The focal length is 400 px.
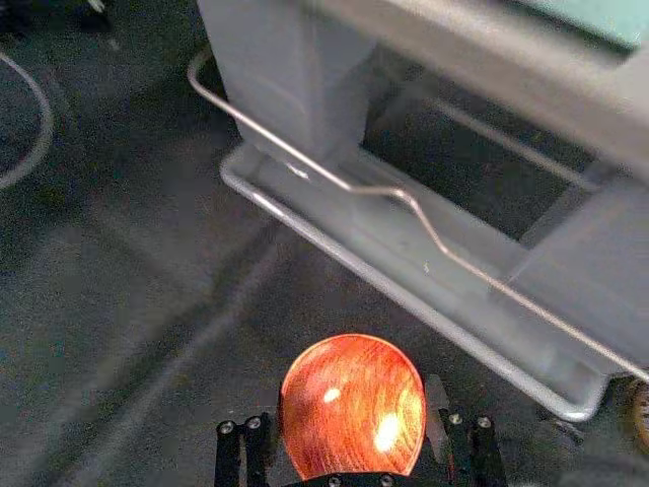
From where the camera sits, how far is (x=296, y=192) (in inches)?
9.55

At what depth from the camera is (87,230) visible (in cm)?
24.3

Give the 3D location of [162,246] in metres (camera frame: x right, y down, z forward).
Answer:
(-0.096, 0.001, 0.239)

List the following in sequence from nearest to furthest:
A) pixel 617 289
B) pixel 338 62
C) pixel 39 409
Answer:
pixel 617 289 → pixel 338 62 → pixel 39 409

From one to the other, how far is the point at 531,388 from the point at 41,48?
406 mm

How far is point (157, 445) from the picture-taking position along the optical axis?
195mm

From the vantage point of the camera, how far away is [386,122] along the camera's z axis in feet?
0.927

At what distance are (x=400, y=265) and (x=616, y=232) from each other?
122 mm

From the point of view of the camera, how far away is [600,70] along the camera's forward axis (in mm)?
79

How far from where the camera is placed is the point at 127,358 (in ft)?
0.695

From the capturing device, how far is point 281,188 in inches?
9.56

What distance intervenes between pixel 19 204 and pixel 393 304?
0.241 m

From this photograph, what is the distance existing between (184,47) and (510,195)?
10.51 inches

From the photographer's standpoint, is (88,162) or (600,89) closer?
(600,89)

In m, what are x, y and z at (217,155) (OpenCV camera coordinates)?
(-0.071, -0.059, 0.267)

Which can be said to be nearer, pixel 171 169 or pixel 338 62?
pixel 338 62

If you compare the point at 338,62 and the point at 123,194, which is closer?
the point at 338,62

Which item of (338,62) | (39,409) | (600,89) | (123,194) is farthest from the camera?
(123,194)

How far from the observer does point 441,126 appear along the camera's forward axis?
0.922ft

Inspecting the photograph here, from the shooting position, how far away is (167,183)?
0.843ft

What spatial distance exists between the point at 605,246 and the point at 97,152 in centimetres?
28.6

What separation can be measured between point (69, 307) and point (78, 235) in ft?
0.149

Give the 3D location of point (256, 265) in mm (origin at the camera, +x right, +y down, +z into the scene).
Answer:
(-40, 12, 234)
